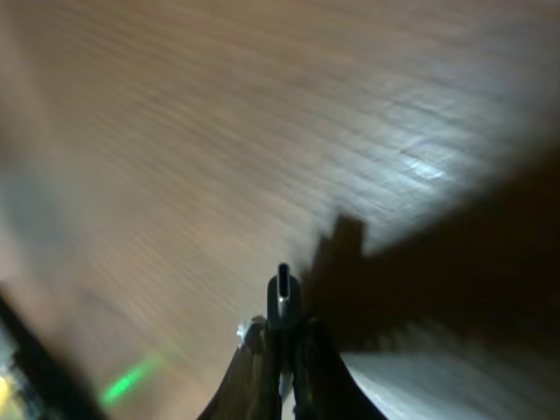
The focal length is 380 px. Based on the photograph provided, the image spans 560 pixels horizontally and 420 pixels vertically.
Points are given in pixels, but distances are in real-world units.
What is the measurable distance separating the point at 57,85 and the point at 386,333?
0.441 ft

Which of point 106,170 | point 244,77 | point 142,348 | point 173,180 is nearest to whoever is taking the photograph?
point 244,77

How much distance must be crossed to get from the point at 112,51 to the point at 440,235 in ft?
0.32

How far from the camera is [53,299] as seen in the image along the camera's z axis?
26.3 cm

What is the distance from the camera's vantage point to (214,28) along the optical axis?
3.05 inches

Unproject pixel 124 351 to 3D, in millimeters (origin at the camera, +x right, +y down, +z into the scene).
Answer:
(-84, 77, 203)

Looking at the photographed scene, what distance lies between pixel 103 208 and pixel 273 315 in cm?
9.6

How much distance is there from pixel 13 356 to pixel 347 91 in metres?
0.45

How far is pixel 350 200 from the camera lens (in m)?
0.07

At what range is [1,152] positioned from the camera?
0.680 ft

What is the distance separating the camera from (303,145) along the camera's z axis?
0.07 meters

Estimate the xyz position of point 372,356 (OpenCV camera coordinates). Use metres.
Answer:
(0.021, 0.033, 0.085)

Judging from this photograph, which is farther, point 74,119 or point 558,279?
point 74,119

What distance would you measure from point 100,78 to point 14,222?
191 mm

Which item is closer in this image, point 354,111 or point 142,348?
point 354,111

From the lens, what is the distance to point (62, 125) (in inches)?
5.65

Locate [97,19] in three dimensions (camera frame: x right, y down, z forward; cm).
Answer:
(-5.0, -5.2, 10.2)

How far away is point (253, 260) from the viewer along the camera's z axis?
0.10 m

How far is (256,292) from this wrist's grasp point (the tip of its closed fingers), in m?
0.02

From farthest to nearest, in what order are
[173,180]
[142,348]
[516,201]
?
[142,348], [173,180], [516,201]

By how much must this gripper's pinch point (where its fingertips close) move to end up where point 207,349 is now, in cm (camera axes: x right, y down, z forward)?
(-2.5, 1.6, 4.2)

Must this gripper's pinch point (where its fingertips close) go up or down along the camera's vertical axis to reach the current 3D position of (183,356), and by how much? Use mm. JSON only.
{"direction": "down", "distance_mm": 25}

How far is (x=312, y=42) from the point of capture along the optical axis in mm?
65

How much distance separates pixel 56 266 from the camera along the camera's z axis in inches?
8.83

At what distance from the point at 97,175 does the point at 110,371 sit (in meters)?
0.16

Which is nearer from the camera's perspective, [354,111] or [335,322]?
[354,111]

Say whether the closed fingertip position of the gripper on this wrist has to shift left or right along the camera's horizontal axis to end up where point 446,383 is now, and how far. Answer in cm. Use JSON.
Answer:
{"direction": "right", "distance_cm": 3.4}
